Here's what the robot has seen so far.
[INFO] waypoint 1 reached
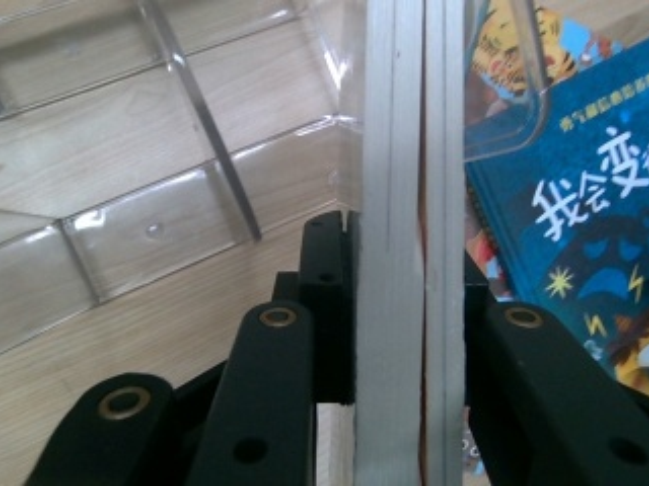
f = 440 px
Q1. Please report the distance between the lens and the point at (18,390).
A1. 218 mm

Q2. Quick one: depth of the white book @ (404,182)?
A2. 71 mm

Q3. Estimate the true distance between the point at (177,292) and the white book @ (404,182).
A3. 187 mm

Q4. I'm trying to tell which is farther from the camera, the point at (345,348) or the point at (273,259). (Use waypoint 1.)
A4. the point at (273,259)

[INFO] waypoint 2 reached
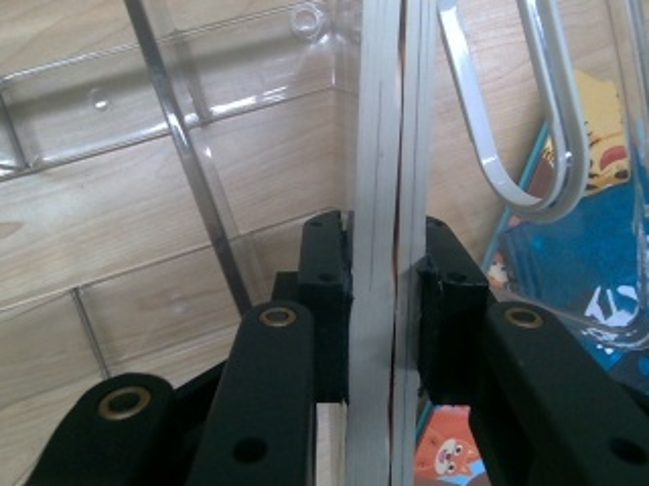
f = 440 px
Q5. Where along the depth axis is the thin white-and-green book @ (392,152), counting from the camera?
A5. 88 mm

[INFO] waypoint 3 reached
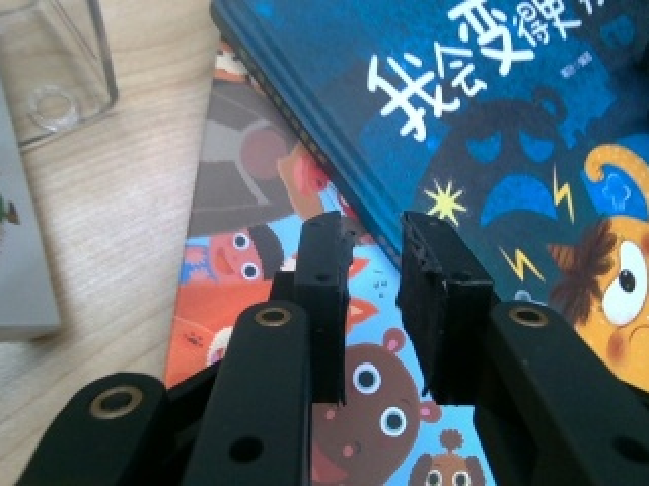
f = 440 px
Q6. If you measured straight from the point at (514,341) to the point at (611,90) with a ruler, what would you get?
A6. 176 mm

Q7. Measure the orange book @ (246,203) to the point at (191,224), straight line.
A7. 18 mm

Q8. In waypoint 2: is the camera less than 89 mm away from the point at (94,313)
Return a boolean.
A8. false

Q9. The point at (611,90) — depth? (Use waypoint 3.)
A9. 190 mm

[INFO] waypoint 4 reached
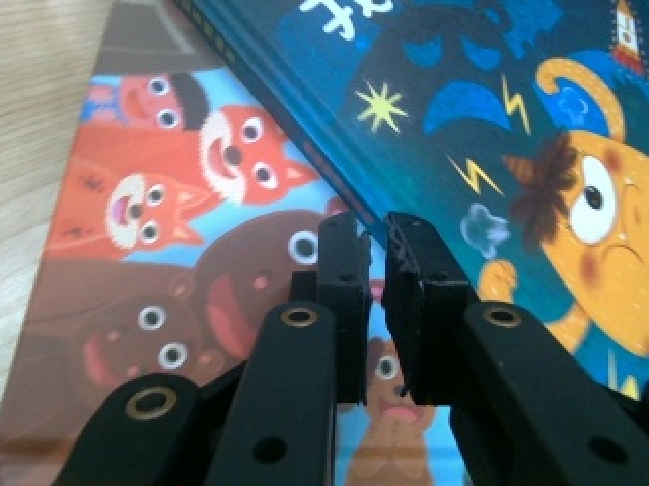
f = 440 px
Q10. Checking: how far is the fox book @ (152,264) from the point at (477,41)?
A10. 137 mm

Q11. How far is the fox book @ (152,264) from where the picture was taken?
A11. 104 mm

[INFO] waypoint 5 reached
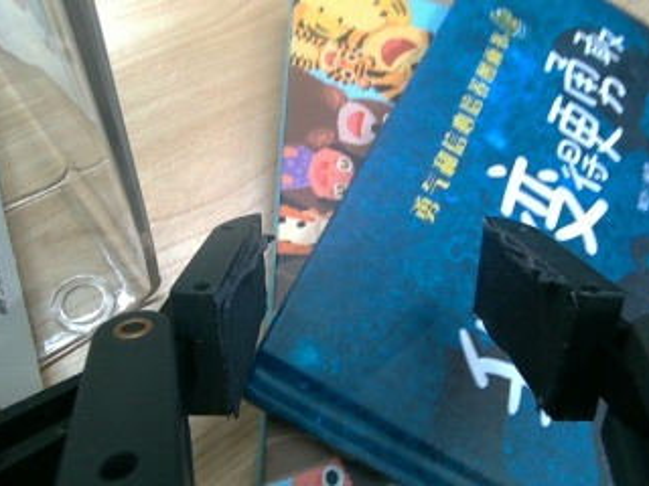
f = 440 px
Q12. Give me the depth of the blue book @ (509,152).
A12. 142 mm

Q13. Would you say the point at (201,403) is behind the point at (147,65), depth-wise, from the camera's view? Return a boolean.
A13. false

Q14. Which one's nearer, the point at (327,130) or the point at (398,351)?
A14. the point at (398,351)

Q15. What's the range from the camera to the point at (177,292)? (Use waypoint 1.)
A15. 231 mm

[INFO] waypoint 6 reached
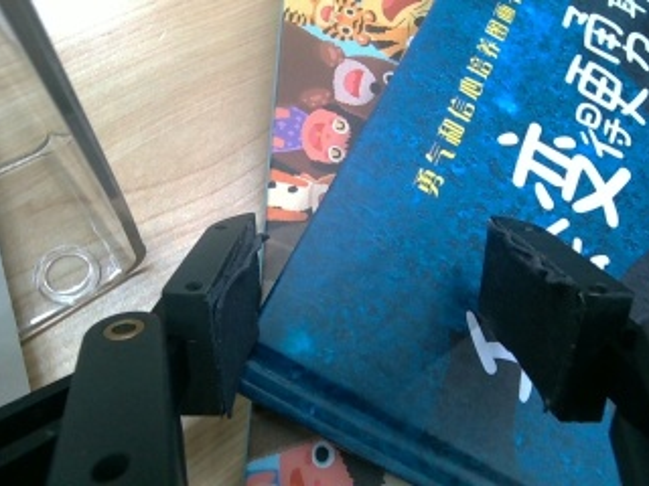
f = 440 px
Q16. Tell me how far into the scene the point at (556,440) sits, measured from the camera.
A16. 90 mm

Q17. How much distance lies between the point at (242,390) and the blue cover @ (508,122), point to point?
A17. 104 mm

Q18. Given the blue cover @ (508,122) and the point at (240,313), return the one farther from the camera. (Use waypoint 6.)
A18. the blue cover @ (508,122)

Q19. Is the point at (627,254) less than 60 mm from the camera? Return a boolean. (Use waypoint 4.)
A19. false

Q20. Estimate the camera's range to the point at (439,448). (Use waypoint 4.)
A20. 115 mm

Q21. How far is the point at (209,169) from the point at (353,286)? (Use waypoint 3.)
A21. 59 mm

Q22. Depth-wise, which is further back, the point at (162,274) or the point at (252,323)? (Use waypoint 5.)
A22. the point at (162,274)

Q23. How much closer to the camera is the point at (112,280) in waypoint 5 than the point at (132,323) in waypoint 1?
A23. 103 mm

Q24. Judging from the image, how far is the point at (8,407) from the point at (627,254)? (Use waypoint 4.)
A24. 183 mm

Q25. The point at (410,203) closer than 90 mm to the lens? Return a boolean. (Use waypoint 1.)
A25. true

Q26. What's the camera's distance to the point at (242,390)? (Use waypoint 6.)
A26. 85 mm

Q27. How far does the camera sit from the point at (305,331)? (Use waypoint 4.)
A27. 68 mm

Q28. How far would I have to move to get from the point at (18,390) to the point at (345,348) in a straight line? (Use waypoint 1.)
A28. 212 mm

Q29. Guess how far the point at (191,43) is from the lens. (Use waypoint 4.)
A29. 125 mm

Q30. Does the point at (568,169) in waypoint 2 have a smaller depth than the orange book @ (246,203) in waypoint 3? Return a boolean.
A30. true

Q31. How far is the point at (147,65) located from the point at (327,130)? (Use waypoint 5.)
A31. 72 mm

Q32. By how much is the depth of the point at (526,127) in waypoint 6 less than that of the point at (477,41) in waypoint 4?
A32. 32 mm

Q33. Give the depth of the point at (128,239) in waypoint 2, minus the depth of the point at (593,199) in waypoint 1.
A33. -41 mm

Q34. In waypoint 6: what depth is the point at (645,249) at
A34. 111 mm

